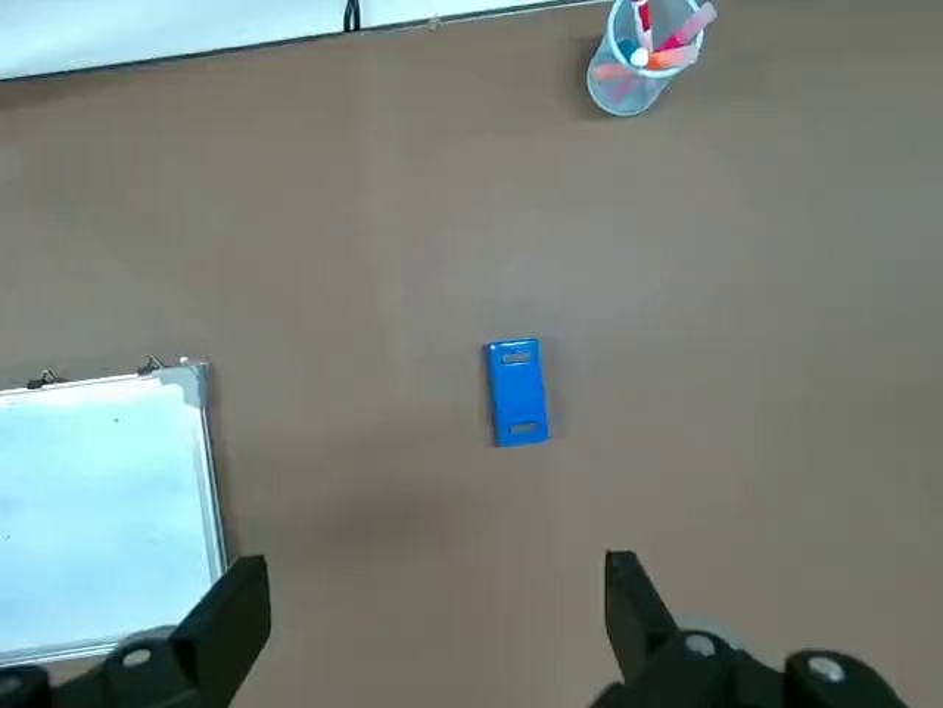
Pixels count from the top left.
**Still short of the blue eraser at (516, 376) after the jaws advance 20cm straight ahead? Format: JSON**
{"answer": true}

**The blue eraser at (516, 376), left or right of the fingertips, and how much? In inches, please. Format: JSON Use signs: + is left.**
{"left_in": -2.0}

